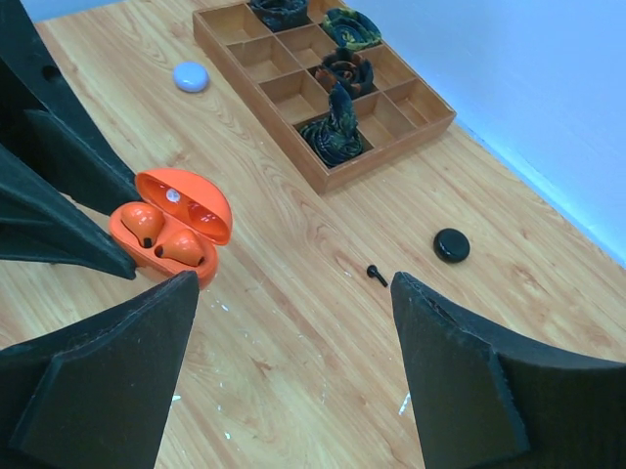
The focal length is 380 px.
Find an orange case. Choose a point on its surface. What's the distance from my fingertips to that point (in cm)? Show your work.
Where the fingertips would meet: pixel (293, 282), depth ≈ 14.9 cm
Orange case: pixel (197, 205), depth ≈ 15.7 cm
Forward = object depth - fingertip depth = 15.7 - 14.9 = 0.8 cm
Right of the fingertips ≈ -4.0 cm
Down from the fingertips ≈ -3.0 cm
Distance = √(forward² + right² + down²) = √(0.8² + (-4.0)² + (-3.0)²) = 5.1 cm
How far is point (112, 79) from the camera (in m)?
0.536
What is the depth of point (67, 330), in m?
0.088
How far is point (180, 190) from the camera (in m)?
0.154
